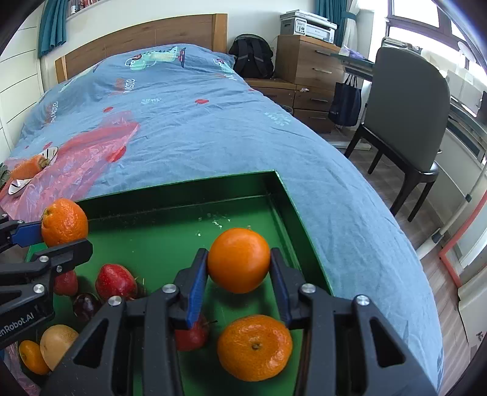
**Question:** Could you estimate how far the smooth orange at pixel (239, 260) is from the camera, in inches? Don't use digits.
**Answer:** four inches

